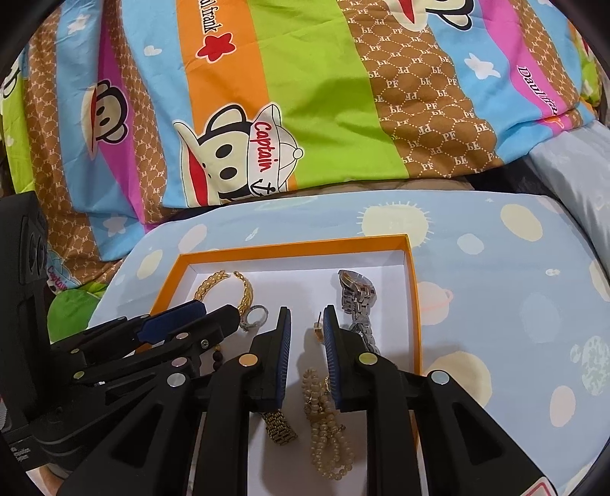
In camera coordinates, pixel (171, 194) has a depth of 0.377 metres.
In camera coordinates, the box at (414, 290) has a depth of 0.127 metres.
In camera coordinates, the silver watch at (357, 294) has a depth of 0.150 metres.
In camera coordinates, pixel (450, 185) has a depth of 0.263 metres.
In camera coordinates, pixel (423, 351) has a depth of 0.124 metres.
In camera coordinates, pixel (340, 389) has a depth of 0.063 metres.
